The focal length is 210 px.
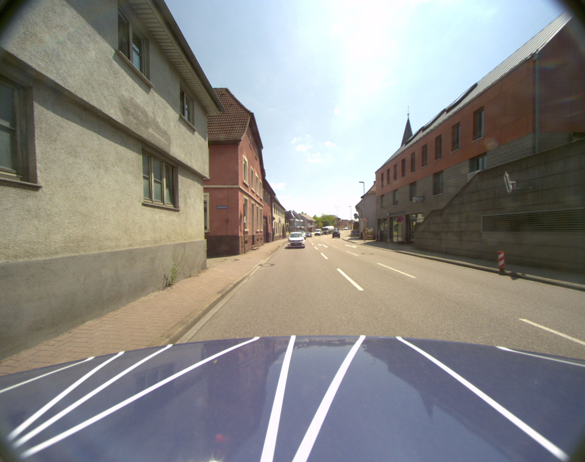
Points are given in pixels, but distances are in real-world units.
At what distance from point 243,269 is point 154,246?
180 inches

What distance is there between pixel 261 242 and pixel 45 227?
17216 mm

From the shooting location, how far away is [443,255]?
40.5 feet

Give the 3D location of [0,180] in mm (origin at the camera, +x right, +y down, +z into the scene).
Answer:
(-3429, -620, 2405)

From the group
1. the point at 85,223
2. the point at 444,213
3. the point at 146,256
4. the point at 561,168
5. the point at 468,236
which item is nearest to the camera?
the point at 85,223

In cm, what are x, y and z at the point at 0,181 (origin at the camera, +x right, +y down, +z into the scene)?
(-333, -59, 233)

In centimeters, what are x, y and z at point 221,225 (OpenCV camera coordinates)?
(-420, -47, 1202)

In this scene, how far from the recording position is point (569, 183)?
6.71 metres

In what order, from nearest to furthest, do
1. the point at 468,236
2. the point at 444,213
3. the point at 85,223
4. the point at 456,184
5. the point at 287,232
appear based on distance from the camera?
the point at 85,223
the point at 468,236
the point at 444,213
the point at 456,184
the point at 287,232

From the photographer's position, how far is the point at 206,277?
22.6 ft

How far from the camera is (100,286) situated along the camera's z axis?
3363 millimetres

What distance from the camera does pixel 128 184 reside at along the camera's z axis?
13.2 feet

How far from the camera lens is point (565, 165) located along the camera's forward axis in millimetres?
6824

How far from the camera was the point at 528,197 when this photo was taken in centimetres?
790

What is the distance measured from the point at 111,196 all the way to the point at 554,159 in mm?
12863

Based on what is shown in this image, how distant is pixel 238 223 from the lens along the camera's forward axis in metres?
12.1

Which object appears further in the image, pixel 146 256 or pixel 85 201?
pixel 146 256

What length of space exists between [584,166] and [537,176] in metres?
1.21

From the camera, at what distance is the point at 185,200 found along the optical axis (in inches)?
242

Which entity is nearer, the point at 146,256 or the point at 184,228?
the point at 146,256

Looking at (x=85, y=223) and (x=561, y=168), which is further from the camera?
(x=561, y=168)

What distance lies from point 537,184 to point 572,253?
2.62 meters

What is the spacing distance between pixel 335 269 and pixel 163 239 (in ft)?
20.8
